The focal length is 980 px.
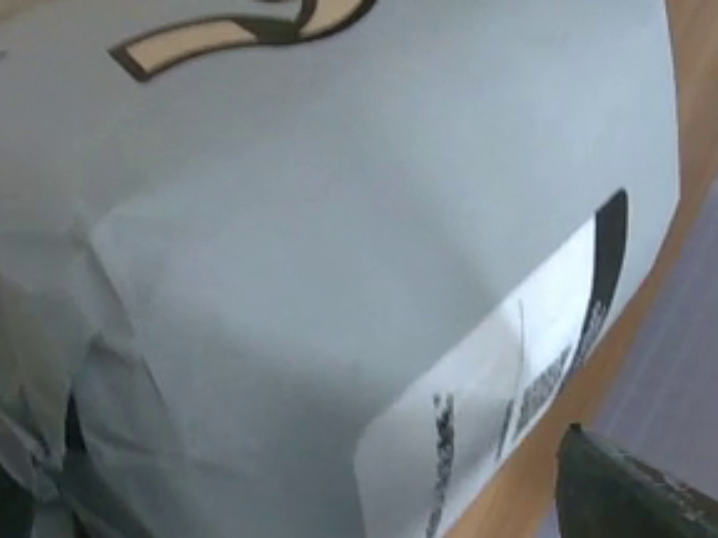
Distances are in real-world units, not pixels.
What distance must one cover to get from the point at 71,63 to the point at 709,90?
14.66 inches

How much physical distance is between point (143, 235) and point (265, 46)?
0.034m

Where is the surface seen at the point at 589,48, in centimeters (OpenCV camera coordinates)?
(3.3, -3.1, 14.4)

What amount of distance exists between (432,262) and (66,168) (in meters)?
0.046

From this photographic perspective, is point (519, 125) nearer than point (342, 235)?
No

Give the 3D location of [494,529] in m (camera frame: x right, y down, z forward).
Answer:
(0.059, 0.113, 0.424)

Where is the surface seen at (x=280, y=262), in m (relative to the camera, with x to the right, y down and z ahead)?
(-0.009, -0.001, 0.108)

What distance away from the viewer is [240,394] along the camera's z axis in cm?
10.5

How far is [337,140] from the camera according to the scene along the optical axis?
0.384 ft

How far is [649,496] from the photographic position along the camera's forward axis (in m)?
0.114

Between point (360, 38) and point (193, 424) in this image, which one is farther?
point (360, 38)

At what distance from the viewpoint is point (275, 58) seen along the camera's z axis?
12.1cm

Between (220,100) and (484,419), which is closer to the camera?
(220,100)

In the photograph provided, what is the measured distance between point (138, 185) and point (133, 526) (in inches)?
1.58

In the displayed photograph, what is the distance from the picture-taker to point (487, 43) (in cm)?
13.4

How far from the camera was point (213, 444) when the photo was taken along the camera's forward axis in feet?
0.341

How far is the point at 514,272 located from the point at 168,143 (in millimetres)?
52

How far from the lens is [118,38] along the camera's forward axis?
0.125 meters

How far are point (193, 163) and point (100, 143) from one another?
0.034ft

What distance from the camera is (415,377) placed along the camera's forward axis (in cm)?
12.3

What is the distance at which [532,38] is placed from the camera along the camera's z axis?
0.454ft
